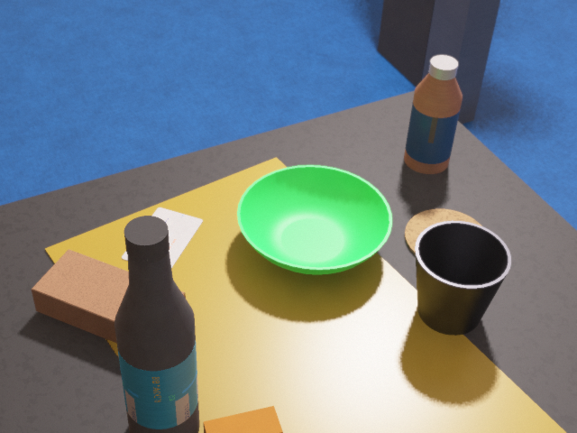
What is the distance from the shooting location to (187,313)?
2.148ft

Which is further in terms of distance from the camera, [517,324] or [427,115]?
[427,115]

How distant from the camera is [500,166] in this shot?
1047mm

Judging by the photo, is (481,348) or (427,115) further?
(427,115)

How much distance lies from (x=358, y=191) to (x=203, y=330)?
0.776 ft

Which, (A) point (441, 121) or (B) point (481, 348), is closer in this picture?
(B) point (481, 348)

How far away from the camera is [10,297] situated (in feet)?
2.831

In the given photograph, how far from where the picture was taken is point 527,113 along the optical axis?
2.271 metres

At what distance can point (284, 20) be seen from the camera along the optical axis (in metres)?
2.571

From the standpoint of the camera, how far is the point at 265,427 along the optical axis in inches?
29.00

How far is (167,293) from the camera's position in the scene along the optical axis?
631 mm

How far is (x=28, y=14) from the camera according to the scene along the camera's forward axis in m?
2.536

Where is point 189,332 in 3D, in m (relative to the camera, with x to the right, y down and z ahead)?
(-0.074, 0.086, 0.657)

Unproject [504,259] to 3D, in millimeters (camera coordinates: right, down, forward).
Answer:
(201, 40, 822)

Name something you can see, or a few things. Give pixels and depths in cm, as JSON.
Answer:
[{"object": "bottle", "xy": [156, 336], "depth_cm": 63.9}, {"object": "bowl", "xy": [314, 218], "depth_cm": 95.6}]

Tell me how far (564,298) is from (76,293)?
19.01 inches

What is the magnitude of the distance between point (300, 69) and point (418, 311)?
5.239ft

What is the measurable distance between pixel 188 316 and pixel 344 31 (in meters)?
1.992
